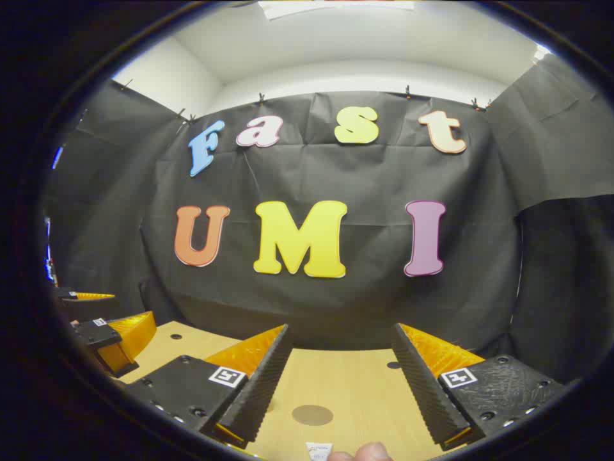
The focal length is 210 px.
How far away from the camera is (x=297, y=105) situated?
0.81 meters

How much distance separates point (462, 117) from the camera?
640 mm

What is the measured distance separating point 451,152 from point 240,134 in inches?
36.16

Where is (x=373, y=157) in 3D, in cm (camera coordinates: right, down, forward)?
(24.3, -31.7, 70.7)

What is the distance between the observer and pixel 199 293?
2.414ft

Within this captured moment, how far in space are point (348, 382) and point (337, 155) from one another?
88.4 cm

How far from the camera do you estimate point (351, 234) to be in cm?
69.3

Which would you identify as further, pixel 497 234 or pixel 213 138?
pixel 213 138

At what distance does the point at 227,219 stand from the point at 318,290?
462 mm

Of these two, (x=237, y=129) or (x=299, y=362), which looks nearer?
(x=299, y=362)

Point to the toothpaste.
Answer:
(318, 451)

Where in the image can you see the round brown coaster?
[313,415]

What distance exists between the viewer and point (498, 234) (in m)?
0.57

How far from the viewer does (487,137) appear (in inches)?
23.57

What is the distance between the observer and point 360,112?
2.434 ft

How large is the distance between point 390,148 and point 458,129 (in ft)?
1.28

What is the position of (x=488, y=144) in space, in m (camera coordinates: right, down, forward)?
(0.827, -0.488, 0.600)

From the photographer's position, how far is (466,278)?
1.962 feet
